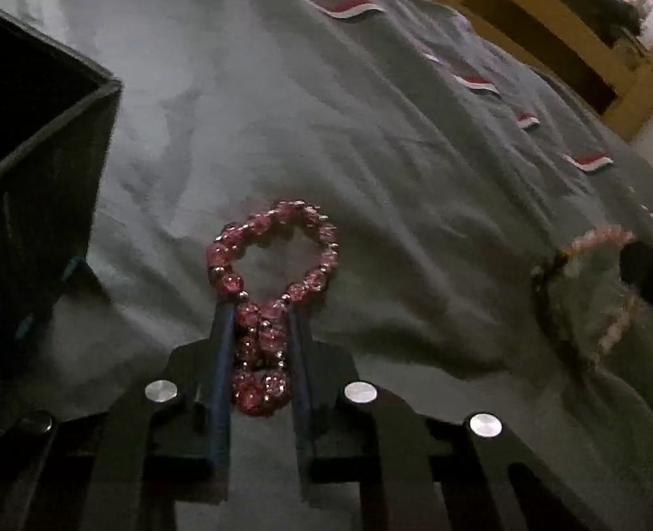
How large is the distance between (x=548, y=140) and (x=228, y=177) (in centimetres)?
32.9

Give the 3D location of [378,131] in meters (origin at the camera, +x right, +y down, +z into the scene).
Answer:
(0.026, -0.063, 0.186)

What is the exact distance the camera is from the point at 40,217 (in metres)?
0.058

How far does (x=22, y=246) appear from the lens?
0.056 metres

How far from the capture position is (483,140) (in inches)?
8.41

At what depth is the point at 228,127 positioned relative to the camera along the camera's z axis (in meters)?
0.148

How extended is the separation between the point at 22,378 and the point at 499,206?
0.216 m

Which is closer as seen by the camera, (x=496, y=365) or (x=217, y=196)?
(x=217, y=196)

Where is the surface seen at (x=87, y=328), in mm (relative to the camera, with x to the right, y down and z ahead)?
(-63, 19, 94)

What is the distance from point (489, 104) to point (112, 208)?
0.289 meters

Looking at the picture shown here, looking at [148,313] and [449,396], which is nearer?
[148,313]

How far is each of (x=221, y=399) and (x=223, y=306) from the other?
0.040 m

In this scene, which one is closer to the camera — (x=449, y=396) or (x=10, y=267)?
(x=10, y=267)

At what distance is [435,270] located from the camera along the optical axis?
0.536ft

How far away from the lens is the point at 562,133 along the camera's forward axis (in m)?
0.392

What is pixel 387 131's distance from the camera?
0.190 meters

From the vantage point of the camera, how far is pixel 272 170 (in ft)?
0.485
